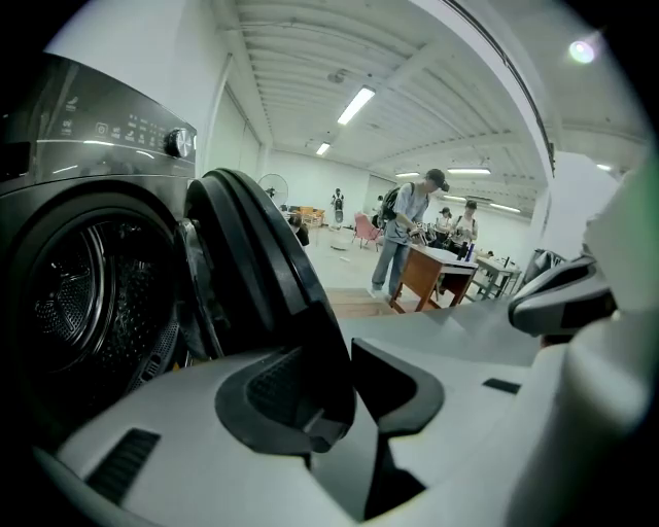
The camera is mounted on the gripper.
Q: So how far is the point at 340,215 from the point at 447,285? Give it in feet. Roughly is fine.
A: Best guess: 14 feet.
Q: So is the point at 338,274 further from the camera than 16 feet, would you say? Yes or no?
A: No.
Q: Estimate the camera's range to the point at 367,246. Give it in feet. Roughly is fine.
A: 15 feet from the camera.
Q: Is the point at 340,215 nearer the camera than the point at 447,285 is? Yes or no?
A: No.
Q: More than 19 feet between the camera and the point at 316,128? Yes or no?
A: No.
